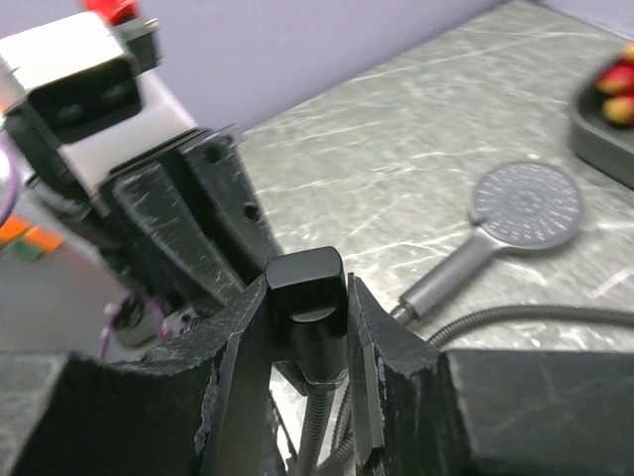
what depth is the surface at (x=300, y=230) at
Roughly is fine. Answer in a sentence.
Answer:
The distance from the camera to the surface at (x=300, y=230) comes out to 52 cm.
What distance is there between the surface at (x=88, y=73) and the surface at (x=293, y=415)? Roughly is fine. Answer in a sentence.
Answer:
Between the surface at (x=88, y=73) and the surface at (x=293, y=415), the distance is 35 cm.
How far does the camera sit from the surface at (x=446, y=100)? Roughly is fine. Answer in a sentence.
Answer:
The depth at the surface at (x=446, y=100) is 61 cm.
Tell me how far it is between the surface at (x=391, y=294) and the surface at (x=300, y=230). Roughly is fine. Answer in a sentence.
Answer:
Taking depth into account, the surface at (x=391, y=294) and the surface at (x=300, y=230) are 15 cm apart.
Check whether the distance from the camera to the surface at (x=391, y=294) is below 60 cm. Answer yes or no.
Answer:
yes
How much distance separates the camera from the surface at (x=556, y=197)? Roughly is fine. Answer in a sentence.
Answer:
Looking through the camera, the surface at (x=556, y=197) is about 43 cm away.
Work out how far the surface at (x=288, y=92) is from the surface at (x=446, y=100). Roughly is fine. Answer in a sentence.
Answer:
The real-world distance between the surface at (x=288, y=92) and the surface at (x=446, y=100) is approximately 27 cm.
What's the camera's distance to the surface at (x=88, y=73)? Roughly is fine. Answer in a sentence.
Answer:
Relative to the camera, the surface at (x=88, y=73) sits at a depth of 14 cm.
